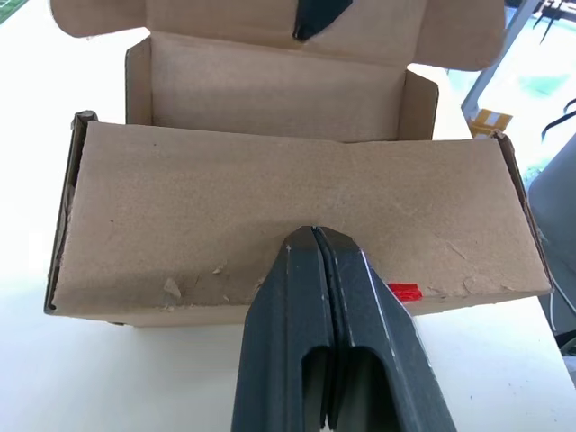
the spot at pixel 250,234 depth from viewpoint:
10.5 centimeters
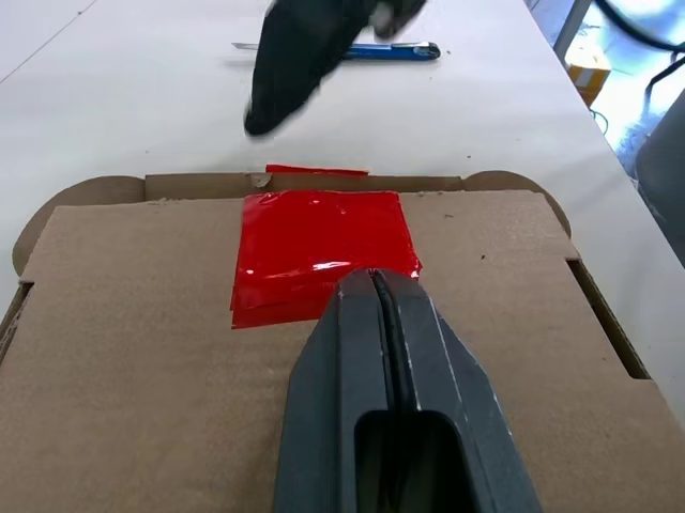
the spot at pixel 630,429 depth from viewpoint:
8.9 centimeters
